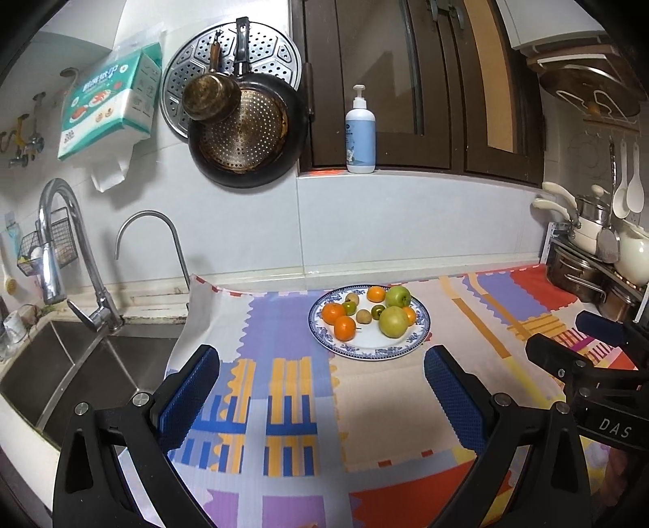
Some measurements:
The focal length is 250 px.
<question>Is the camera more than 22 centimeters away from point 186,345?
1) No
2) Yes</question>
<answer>2</answer>
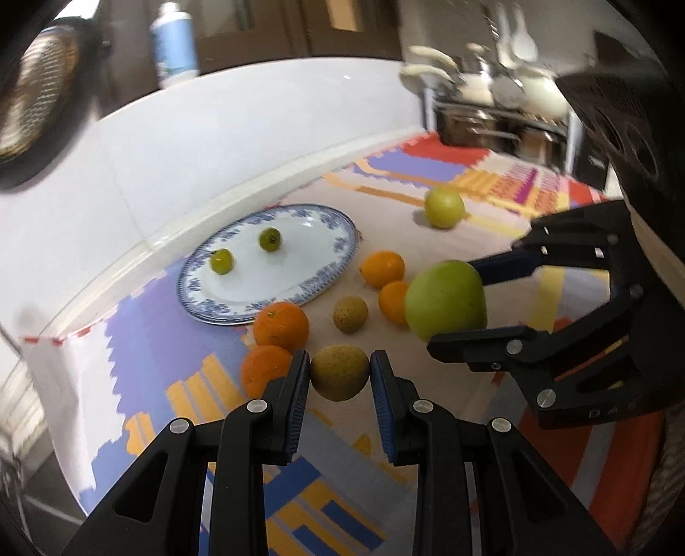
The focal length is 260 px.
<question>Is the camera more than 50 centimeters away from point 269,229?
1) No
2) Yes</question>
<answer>1</answer>
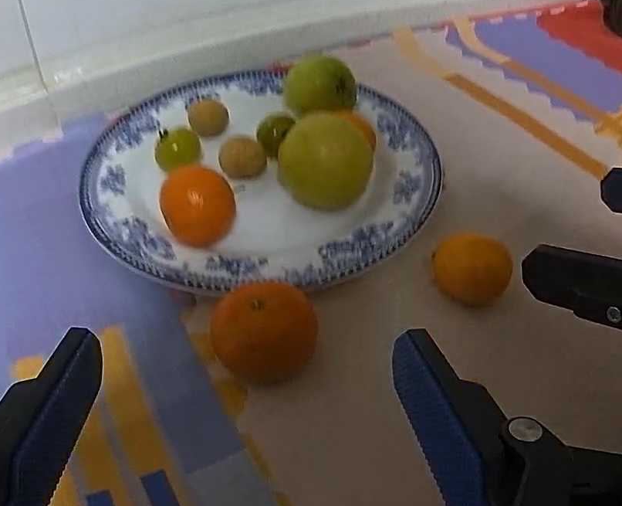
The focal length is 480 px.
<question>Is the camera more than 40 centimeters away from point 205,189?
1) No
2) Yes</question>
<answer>1</answer>
